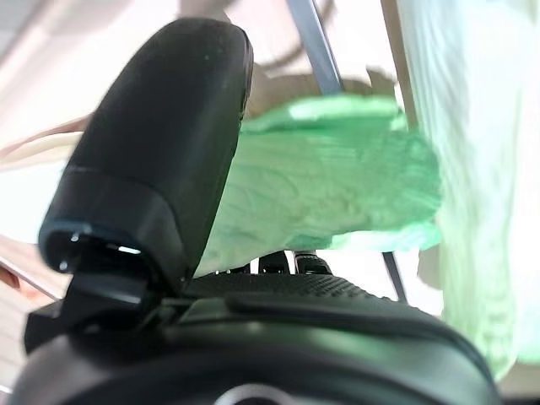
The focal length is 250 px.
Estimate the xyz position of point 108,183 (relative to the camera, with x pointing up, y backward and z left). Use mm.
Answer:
(4, -50, 28)

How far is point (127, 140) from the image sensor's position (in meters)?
0.053

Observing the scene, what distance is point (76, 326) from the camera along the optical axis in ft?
0.163

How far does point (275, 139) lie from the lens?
14.0 centimetres

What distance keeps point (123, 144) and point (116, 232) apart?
1.9cm

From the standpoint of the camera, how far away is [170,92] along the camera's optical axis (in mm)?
59

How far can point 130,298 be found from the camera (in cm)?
5.0

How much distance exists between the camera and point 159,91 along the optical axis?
2.31 inches

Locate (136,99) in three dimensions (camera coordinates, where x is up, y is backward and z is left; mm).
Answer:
(23, -57, 25)

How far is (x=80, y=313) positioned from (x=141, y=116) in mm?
42

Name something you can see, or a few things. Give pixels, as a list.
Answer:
- green leaves [337, 186]

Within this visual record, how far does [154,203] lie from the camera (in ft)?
0.164

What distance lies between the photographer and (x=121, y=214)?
0.048 m
